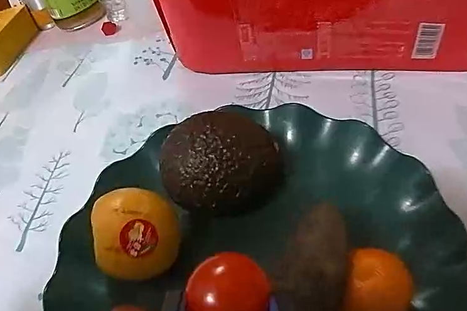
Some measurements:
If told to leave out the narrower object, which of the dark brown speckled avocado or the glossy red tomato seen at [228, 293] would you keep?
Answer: the dark brown speckled avocado
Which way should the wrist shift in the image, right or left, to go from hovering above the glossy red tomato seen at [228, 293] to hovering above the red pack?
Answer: right
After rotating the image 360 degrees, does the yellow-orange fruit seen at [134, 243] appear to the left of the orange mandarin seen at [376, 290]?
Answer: yes
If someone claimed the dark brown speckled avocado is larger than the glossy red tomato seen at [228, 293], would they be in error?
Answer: no
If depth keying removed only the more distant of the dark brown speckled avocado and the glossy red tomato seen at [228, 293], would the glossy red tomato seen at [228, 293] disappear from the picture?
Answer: no
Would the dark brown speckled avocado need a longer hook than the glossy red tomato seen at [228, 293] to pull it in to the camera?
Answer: yes
